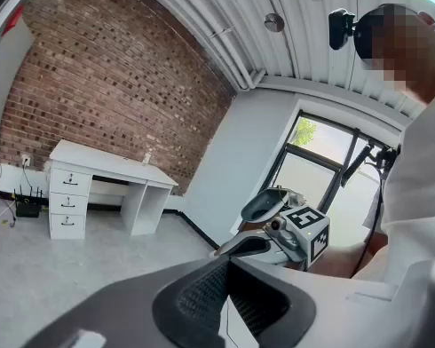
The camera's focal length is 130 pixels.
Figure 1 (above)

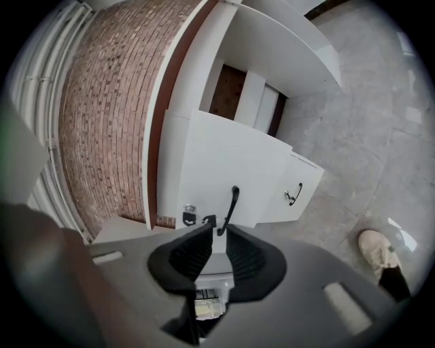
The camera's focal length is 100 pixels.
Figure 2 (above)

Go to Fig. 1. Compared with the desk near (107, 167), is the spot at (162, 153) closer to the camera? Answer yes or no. no
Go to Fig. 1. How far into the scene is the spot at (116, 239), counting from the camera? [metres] That's 1.18 metres.
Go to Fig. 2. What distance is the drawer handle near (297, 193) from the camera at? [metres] About 0.41 metres from the camera.
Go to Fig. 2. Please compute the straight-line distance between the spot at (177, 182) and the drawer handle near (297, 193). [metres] Looks like 0.52 metres.
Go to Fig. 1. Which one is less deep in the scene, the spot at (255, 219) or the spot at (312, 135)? The spot at (255, 219) is nearer the lens.
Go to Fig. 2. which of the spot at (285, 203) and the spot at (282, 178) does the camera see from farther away Farther: the spot at (285, 203)
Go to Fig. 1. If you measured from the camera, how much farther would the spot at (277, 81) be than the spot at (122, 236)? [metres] The spot at (277, 81) is farther by 0.60 metres.
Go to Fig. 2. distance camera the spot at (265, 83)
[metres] About 0.62 metres from the camera.
